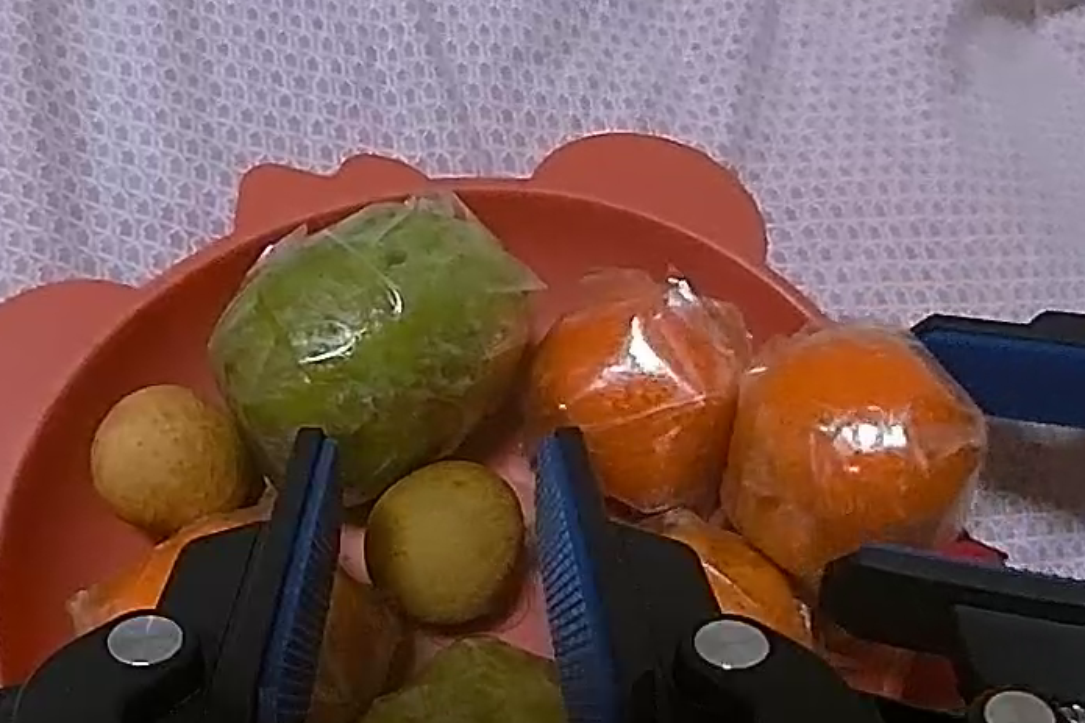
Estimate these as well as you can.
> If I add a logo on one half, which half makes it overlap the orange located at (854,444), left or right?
Right.
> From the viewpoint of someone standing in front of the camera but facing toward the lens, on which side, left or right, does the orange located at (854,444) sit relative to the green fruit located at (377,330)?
Left.
